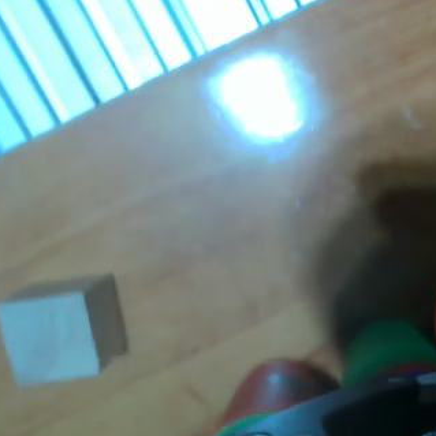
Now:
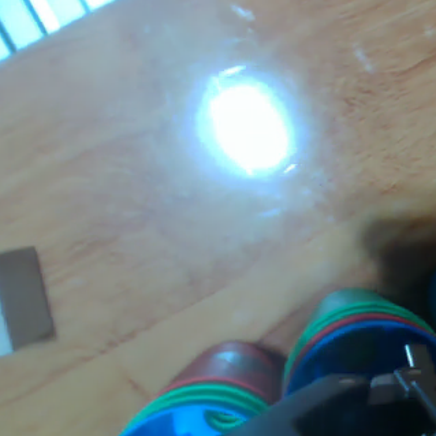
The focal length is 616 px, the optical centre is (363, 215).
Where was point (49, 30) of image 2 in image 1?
[130, 87]
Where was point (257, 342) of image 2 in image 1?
[304, 360]
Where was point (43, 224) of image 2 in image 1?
[121, 254]
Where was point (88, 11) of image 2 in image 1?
[166, 71]
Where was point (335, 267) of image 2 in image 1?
[374, 299]
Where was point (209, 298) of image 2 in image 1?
[263, 323]
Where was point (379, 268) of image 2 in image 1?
[413, 302]
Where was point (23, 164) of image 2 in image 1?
[106, 201]
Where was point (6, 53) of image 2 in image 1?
[90, 106]
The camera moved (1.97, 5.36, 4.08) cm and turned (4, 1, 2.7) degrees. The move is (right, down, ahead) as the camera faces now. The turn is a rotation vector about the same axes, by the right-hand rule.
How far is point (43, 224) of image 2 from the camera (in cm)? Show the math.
Match in image 1: (121, 254)
Lens distortion: small
With the camera's turn undone = (121, 254) rotated by (-4, -1, -2.7) degrees = (110, 310)
Shift in y = 310 - 224 = 86 px
Pixels from centre = 310 - 215 = 95 px
Depth = (focal length * move down - pixels from centre * move ahead) / shift = (616 * 5.36 - 95 * 4.08) / 86 = (3301.76 - 387.6) / 86 = 2914.16 / 86 = 33.9 cm
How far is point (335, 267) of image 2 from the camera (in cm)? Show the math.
Match in image 1: (374, 299)
Lens distortion: small
With the camera's turn undone = (374, 299) rotated by (-4, -1, -2.7) degrees = (368, 343)
Shift in y = 343 - 267 = 76 px
Pixels from centre = 343 - 215 = 128 px
Depth = (focal length * move down - pixels from centre * move ahead) / shift = (616 * 5.36 - 128 * 4.08) / 76 = (3301.76 - 522.24) / 76 = 2779.52 / 76 = 36.6 cm
